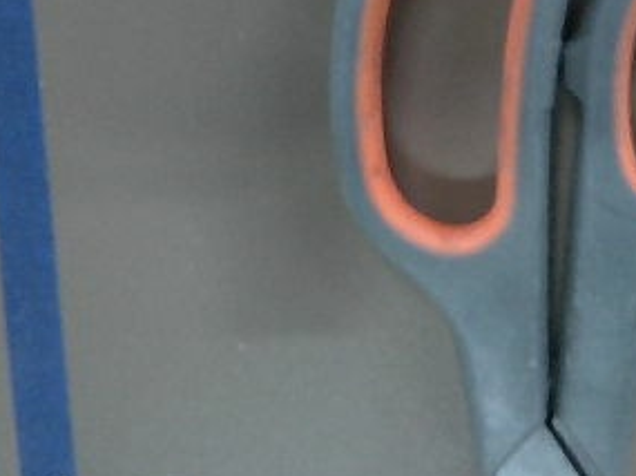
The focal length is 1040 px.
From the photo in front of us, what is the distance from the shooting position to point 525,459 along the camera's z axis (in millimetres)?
173

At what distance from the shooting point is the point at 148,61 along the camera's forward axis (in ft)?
0.566

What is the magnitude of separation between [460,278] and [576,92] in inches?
1.36

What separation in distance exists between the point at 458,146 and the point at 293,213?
0.030 metres

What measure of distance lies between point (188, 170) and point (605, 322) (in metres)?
0.073

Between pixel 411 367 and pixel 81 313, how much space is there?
0.058m

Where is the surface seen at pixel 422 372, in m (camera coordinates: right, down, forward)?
(0.018, 0.023, 0.177)

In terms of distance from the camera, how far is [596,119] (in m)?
0.155

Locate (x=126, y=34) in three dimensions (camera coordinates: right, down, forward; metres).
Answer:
(-0.031, -0.033, 0.172)

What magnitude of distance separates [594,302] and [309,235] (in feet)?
0.158

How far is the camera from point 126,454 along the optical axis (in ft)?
0.625

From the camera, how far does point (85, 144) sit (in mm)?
178

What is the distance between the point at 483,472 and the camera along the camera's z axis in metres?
0.178

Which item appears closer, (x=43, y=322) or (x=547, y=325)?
(x=547, y=325)

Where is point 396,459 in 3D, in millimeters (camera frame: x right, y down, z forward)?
(14, 38, 182)

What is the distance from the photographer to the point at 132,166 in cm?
17.7

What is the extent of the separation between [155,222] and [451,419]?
6.0cm

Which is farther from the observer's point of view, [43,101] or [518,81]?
[43,101]

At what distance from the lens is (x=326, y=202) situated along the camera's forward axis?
0.173 metres

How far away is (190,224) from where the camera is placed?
178 mm

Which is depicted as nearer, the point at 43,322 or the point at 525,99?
the point at 525,99
